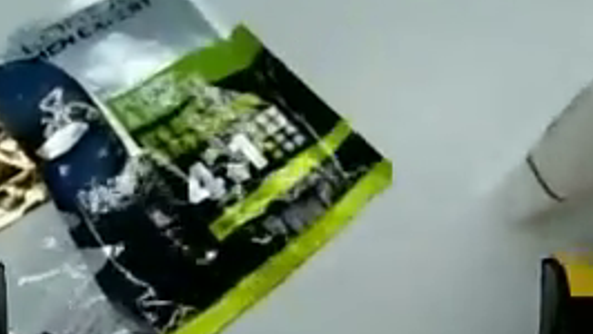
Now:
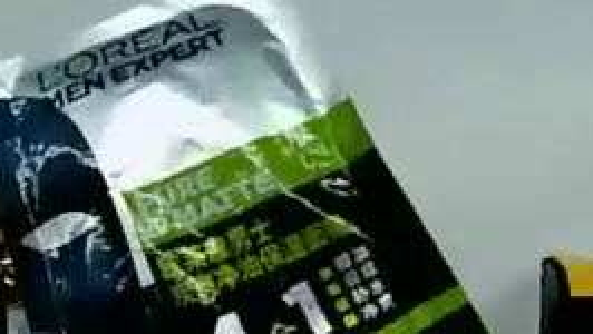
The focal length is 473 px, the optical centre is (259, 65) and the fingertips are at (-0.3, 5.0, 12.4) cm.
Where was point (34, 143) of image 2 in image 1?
[31, 89]
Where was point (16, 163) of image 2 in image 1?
[20, 105]
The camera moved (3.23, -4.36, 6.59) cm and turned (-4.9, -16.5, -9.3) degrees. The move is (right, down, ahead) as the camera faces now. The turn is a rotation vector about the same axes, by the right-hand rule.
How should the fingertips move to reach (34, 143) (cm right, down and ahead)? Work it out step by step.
Match in image 1: (31, 89)
Lens distortion: large, but it mostly cancels out here
With the camera's turn undone = (31, 89) rotated by (4.9, 16.5, 9.3) degrees = (184, 25)
Parallax in x = 184 − 34 = 150 px
Pixels from centre = 184 − 259 = -75 px
Depth = (focal length × move right − pixels from centre × move ahead) ÷ parallax = (473 × 3.23 − (-75) × 6.59) ÷ 150 = (1527.79 − (-494.25)) ÷ 150 = 2022.04 ÷ 150 = 13.5 cm
Right of the camera ≈ -7.1 cm
Down from the camera ≈ 2.5 cm
From the fingertips = (right, down, depth) − fingertips = (-7.1, 2.5, 13.5) − (-0.3, 5.0, 12.4) = (-6.8, -2.5, 1.1) cm
Between the fingers? no
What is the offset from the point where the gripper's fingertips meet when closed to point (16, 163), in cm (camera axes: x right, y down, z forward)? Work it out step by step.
Match in image 1: (20, 105)
Lens distortion: large, but it mostly cancels out here
With the camera's turn undone = (20, 105) rotated by (4.9, 16.5, 9.3) degrees = (173, 38)
Parallax in x = 173 − 16 = 157 px
Pixels from centre = 173 − 259 = -86 px
Depth = (focal length × move right − pixels from centre × move ahead) ÷ parallax = (473 × 3.23 − (-86) × 6.59) ÷ 157 = (1527.79 − (-566.74)) ÷ 157 = 2094.53 ÷ 157 = 13.3 cm
Right of the camera ≈ -7.6 cm
Down from the camera ≈ 3.1 cm
From the fingertips = (right, down, depth) − fingertips = (-7.6, 3.1, 13.3) − (-0.3, 5.0, 12.4) = (-7.3, -1.9, 0.9) cm
Between the fingers? no
